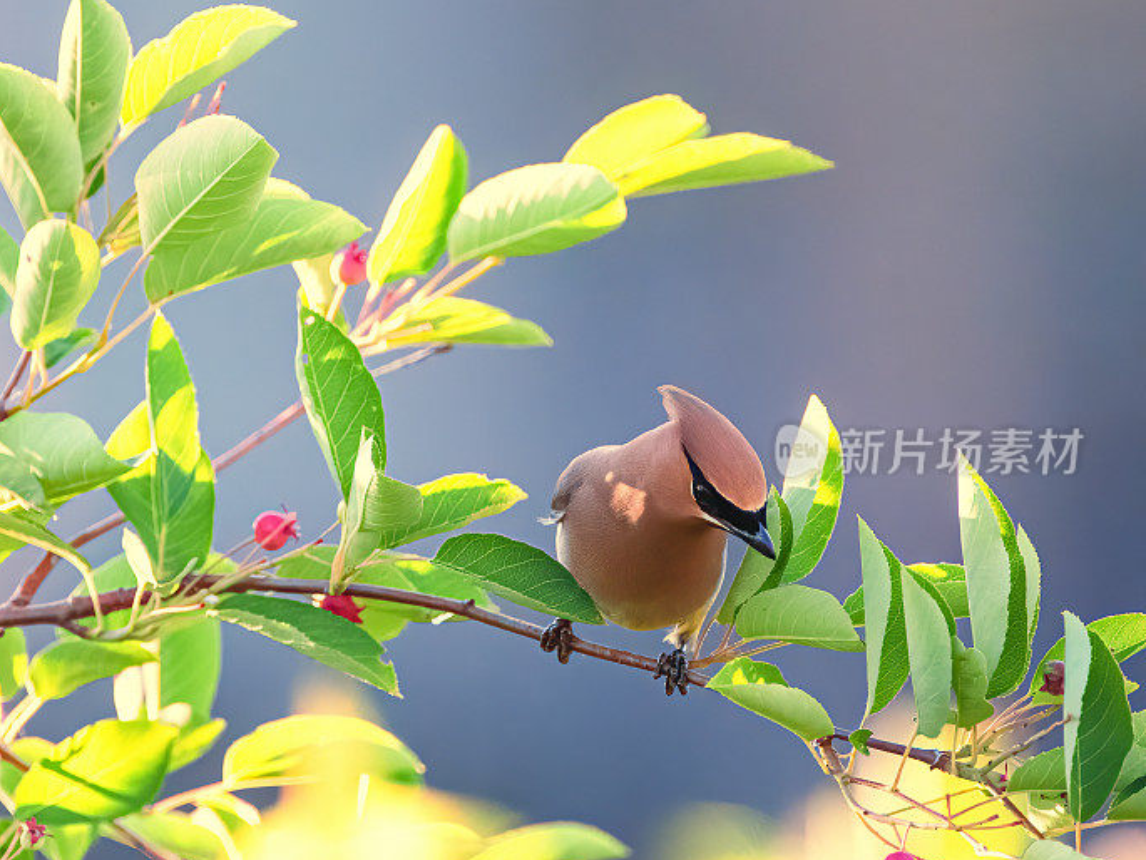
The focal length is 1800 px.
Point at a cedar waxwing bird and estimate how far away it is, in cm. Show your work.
Location: (659, 526)
Edges: (566, 660), (713, 409)
Span in the image = sqrt((713 - 566)^2 + (660 - 409)^2) = 291 px
True span ≈ 7.2 cm
Depth = focal length * true span / span in the image = 1800 * 7.2 / 291 = 44.5 cm
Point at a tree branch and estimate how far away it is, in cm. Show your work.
Location: (219, 464)
Edges: (9, 601), (447, 343)
Span in the image = sqrt((447 - 9)^2 + (601 - 343)^2) = 508 px
True span ≈ 10.3 cm
Depth = focal length * true span / span in the image = 1800 * 10.3 / 508 = 36.5 cm
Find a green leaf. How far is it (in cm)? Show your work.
Location: (168, 462)
Edges: (158, 315), (171, 579)
Span in the image = sqrt((171 - 158)^2 + (579 - 315)^2) = 264 px
True span ≈ 4.8 cm
Depth = focal length * true span / span in the image = 1800 * 4.8 / 264 = 32.7 cm
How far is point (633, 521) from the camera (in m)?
0.45
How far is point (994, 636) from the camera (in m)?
0.32
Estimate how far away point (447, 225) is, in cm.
34.0
